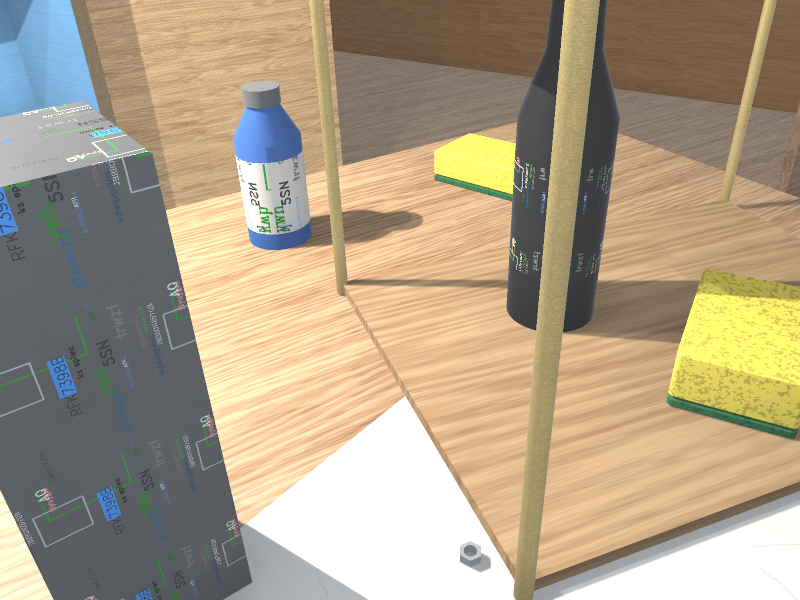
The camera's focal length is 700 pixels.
Comparing how far the spot at <305, 195> and the nut @ <470, 559> are from the camera, the farther is the spot at <305, 195>.
The range from the camera to the sponge @ <741, 354> is 37.9 centimeters.
The scene depth at the bottle @ <271, 170> is 56.2 centimeters.
The spot at <212, 474> is at a depth of 28.0 centimeters.
The spot at <450, 19> sits 342.9 centimeters from the camera.
The photo places the spot at <135, 340> at a depth of 23.4 centimeters.
